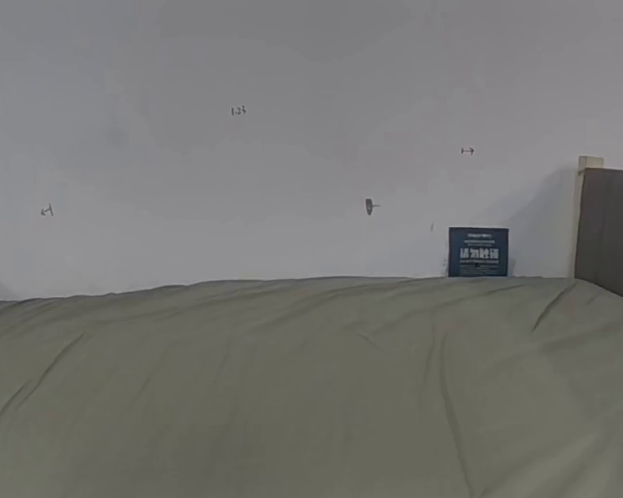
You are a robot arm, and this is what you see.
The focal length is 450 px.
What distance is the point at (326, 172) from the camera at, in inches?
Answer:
49.0 inches
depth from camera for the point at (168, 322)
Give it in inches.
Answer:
34.9 inches
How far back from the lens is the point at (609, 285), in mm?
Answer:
913 millimeters
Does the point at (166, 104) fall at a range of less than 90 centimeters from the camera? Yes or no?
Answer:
No
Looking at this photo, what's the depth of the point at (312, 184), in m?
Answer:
1.251 meters
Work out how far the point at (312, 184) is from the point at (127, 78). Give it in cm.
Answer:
63.4 centimeters
